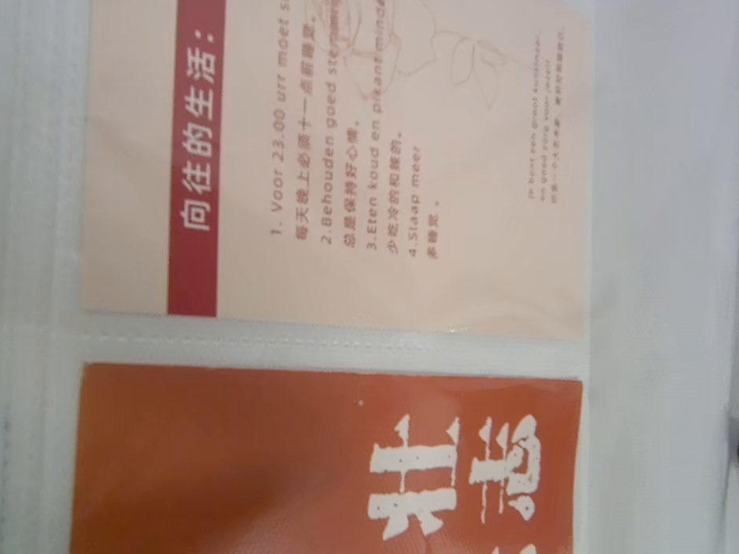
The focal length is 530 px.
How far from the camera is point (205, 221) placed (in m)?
0.105

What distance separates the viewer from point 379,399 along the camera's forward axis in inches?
4.94

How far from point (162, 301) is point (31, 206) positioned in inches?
1.11

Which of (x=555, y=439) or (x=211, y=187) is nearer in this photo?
(x=211, y=187)

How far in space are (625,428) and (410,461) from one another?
0.095m

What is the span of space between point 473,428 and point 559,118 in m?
0.087

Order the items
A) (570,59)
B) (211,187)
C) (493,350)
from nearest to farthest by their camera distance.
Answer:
(211,187), (493,350), (570,59)

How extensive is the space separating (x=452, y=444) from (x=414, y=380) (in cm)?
2.0

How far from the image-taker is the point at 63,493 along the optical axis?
8.6 cm

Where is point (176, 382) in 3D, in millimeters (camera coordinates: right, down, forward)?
(-38, 19, 99)

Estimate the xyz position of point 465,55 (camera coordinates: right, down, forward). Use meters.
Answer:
(0.023, -0.052, 0.148)

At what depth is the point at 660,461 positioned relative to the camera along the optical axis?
18.8 centimetres

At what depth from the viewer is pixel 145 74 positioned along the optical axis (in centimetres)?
10.0

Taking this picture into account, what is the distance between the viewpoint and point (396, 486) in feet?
0.416

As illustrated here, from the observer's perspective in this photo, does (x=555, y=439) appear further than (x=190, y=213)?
Yes

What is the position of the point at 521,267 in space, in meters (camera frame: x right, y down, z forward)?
(0.040, -0.001, 0.155)

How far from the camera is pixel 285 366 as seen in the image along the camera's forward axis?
112mm

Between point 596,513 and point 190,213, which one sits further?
point 596,513

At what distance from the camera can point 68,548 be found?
0.279 ft

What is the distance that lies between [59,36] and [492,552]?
15.0 centimetres

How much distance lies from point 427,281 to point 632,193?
3.64 inches

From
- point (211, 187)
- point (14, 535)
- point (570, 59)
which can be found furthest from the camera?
point (570, 59)

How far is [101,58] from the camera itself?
0.317 ft
